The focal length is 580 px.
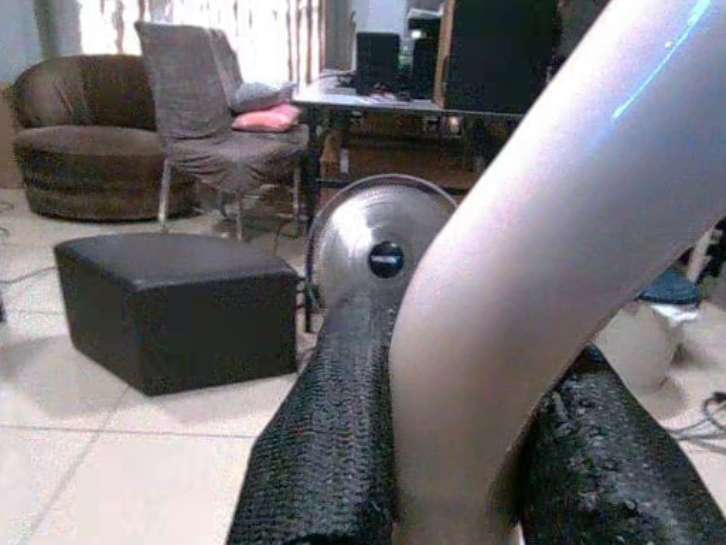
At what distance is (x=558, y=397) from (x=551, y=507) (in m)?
0.01

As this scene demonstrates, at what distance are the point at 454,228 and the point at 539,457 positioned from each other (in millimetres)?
29

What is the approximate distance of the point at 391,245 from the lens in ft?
4.35

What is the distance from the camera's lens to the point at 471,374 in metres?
0.06

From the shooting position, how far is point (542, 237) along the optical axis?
6.0 centimetres

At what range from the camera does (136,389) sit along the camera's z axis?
129.9cm

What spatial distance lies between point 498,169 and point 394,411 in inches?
1.30

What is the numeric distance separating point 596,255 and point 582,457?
0.02 metres

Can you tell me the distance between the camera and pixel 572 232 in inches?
2.31

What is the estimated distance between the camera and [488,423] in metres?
0.07

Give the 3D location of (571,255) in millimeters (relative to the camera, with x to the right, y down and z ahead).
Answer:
(22, -2, 59)

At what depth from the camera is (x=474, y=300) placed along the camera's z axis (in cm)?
6.3

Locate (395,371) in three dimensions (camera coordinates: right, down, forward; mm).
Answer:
(4, 13, 73)

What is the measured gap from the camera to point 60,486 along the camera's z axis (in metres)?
1.04

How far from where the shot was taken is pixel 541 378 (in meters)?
0.06

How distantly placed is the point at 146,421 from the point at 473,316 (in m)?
1.27

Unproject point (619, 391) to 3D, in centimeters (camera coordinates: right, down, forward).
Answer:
(3.3, 1.5, 7.1)

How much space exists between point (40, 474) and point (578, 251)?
122.9 centimetres
